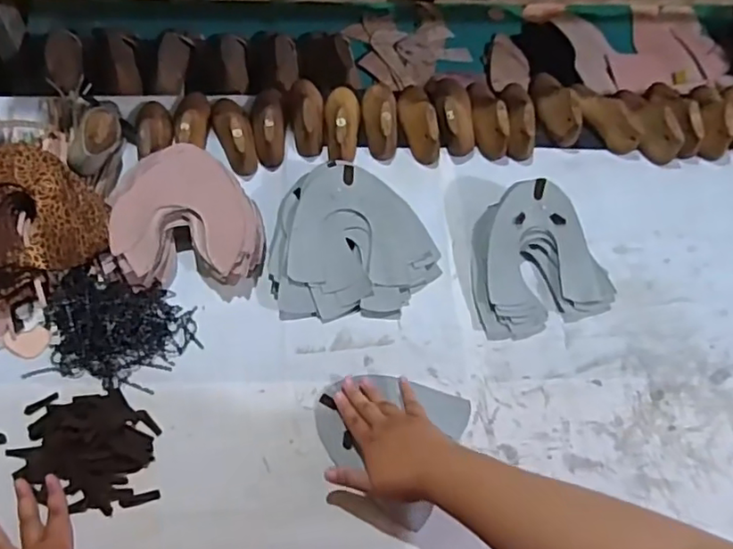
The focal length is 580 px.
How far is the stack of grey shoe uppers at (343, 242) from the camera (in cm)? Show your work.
Opposite edges: (268, 254), (440, 254)
True size ~ 22.5 cm
Apparent size = 440 - 268 = 172 px
Depth = focal length * true size / apparent size = 580 * 22.5 / 172 = 75.9 cm
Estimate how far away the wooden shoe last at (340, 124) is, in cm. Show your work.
Opposite edges: (342, 87), (342, 161)
True size ~ 10.9 cm
Apparent size = 161 - 87 = 74 px
Depth = focal length * true size / apparent size = 580 * 10.9 / 74 = 85.4 cm
